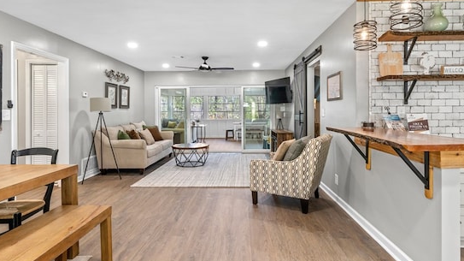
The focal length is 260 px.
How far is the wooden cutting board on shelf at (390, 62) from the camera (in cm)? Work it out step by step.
Opposite edges: (389, 44), (389, 75)
Real size ≈ 32.0 cm
Apparent size = 75 - 44 = 31 px
Depth = focal length × real size / apparent size = 260 × 32.0 / 31 = 268.4 cm
